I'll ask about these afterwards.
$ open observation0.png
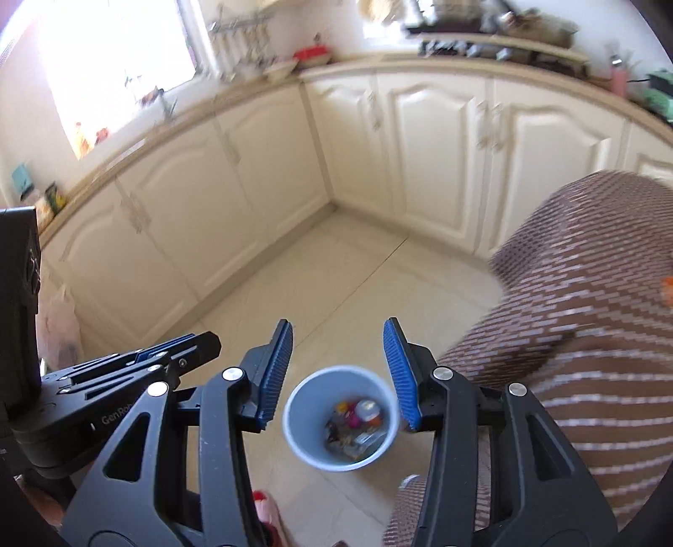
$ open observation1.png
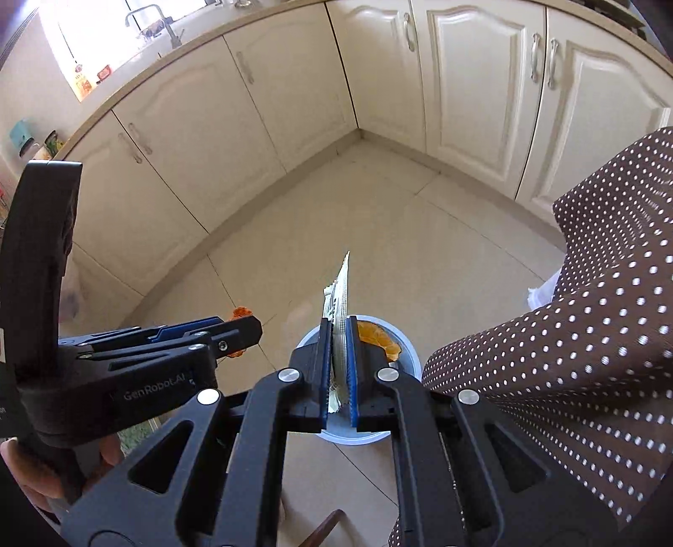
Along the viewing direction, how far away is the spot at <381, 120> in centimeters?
It's roughly 99.2 cm from the lens.
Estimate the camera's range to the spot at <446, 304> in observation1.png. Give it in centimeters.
69.0 cm, roughly.
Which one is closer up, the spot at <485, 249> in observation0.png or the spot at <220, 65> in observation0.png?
The nearer one is the spot at <485, 249> in observation0.png.
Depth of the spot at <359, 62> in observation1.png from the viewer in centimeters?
It's 80.0 cm away.
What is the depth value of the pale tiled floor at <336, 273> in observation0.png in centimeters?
Its depth is about 110.0 cm.
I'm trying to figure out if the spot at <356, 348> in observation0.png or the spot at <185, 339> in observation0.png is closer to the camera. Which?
Closer: the spot at <185, 339> in observation0.png
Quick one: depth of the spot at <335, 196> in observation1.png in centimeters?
About 102.9 cm from the camera.
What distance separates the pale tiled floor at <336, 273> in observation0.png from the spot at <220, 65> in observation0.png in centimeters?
It's about 134.4 cm.
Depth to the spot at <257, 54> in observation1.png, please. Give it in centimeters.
Roughly 64.7 cm from the viewpoint.
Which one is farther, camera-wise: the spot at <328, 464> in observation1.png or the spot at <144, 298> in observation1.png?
The spot at <144, 298> in observation1.png is the more distant one.
